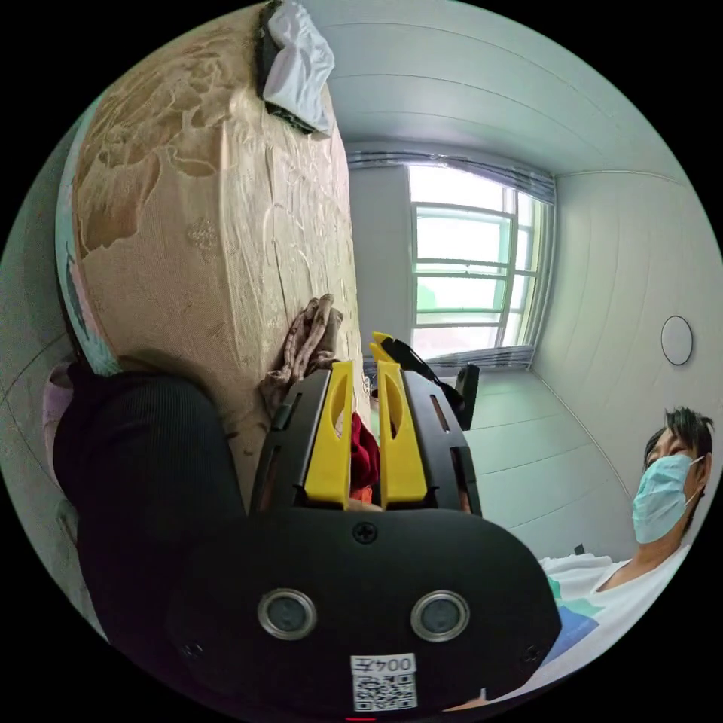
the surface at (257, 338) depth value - 24.1 cm
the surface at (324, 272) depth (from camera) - 66.3 cm
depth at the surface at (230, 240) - 17.3 cm
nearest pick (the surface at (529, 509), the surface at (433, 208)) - the surface at (529, 509)
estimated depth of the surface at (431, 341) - 316.1 cm
